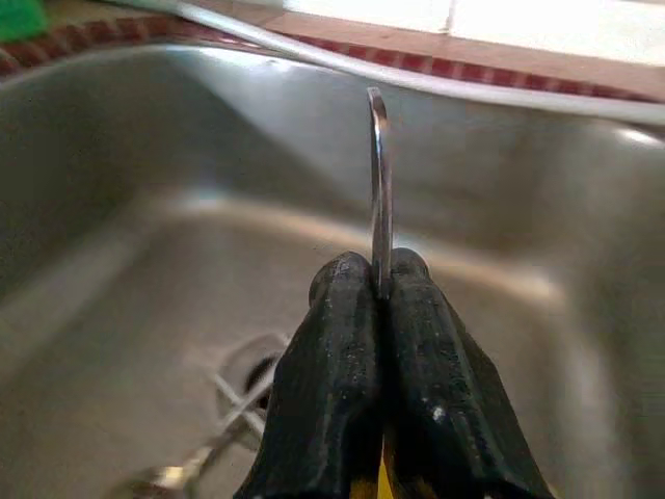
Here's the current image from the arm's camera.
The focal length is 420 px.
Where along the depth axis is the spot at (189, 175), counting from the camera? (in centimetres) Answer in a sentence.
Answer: In camera coordinates, the spot at (189, 175) has a depth of 34.9 centimeters.
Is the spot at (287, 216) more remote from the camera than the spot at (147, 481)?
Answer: yes
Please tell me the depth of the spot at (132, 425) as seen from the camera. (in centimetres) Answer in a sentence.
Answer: Seen from the camera, the spot at (132, 425) lies at a depth of 23.9 centimeters.
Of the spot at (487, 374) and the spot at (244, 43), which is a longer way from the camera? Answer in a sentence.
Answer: Seen from the camera, of the spot at (487, 374) and the spot at (244, 43) the further one is the spot at (244, 43).
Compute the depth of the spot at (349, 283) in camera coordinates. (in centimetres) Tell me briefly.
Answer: The depth at the spot at (349, 283) is 7.7 centimeters.
